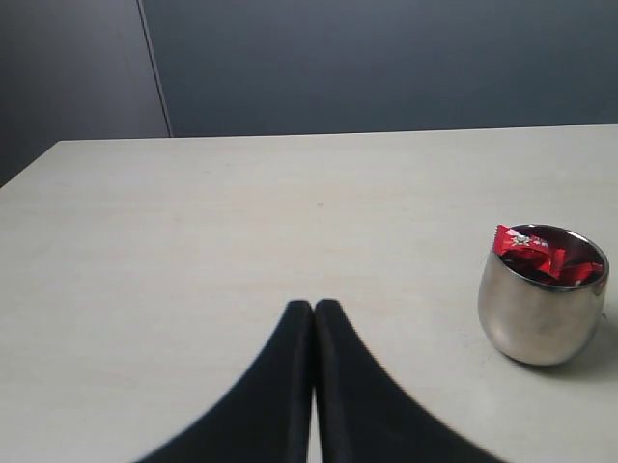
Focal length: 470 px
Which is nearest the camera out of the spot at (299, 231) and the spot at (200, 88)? the spot at (299, 231)
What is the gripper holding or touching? Nothing
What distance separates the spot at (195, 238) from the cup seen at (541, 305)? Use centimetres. 32.4 centimeters
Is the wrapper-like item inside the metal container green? No, it's red.
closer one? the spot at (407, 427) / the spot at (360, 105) the spot at (407, 427)
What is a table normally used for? A table is normally used as a flat surface for putting things on.
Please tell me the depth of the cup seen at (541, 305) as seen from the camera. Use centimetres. 30.0 centimeters
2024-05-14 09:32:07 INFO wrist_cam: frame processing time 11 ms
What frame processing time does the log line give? The log line gives a frame processing time of 11 ms.
